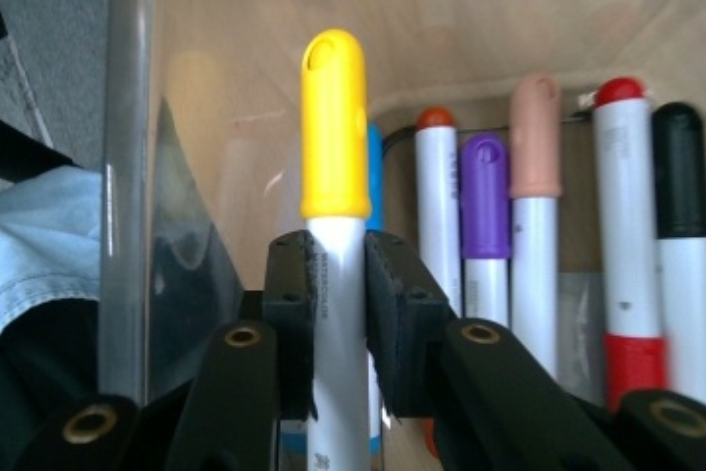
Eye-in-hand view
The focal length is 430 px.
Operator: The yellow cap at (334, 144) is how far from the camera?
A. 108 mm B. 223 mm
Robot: A.
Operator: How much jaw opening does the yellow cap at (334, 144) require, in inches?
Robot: 0.7 in
